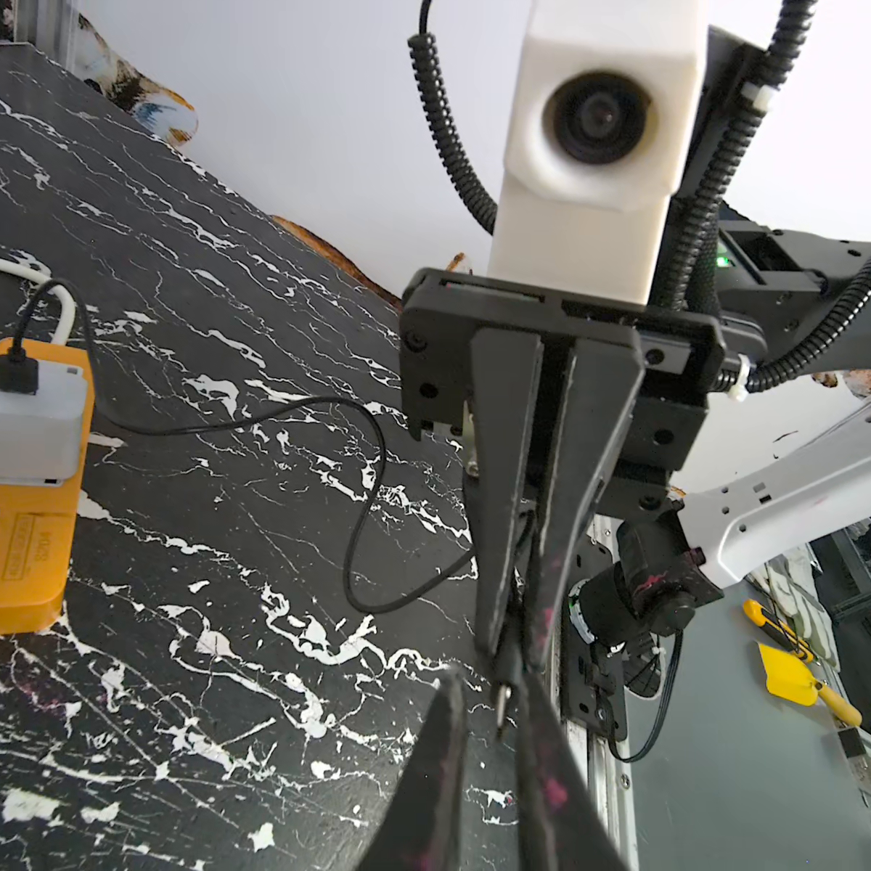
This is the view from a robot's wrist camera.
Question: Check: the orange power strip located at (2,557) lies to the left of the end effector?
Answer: yes

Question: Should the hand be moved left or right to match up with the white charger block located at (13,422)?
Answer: left

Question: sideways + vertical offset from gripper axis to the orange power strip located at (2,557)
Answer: It's 237 millimeters to the left and 72 millimeters down.

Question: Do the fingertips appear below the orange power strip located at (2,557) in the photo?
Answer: Yes.

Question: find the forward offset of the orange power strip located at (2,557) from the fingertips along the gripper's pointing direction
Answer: 121 millimeters ahead.

